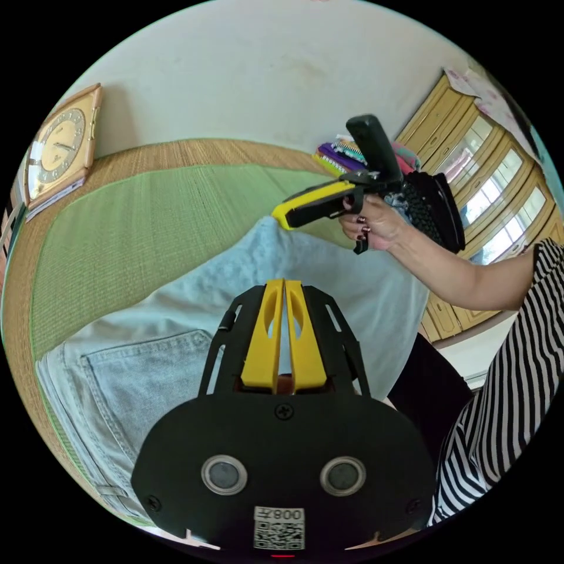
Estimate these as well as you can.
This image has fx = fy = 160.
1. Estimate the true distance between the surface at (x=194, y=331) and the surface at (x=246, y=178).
Around 45.3 centimeters
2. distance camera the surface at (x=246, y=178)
Around 43.0 centimeters
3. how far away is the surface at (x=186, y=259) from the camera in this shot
Around 25.3 centimeters
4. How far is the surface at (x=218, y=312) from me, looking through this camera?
Around 21.1 centimeters
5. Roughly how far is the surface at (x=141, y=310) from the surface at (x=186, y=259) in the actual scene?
Around 12.0 centimeters
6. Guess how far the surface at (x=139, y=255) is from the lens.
Around 21.8 centimeters
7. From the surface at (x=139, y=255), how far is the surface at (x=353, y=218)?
Around 35.1 centimeters
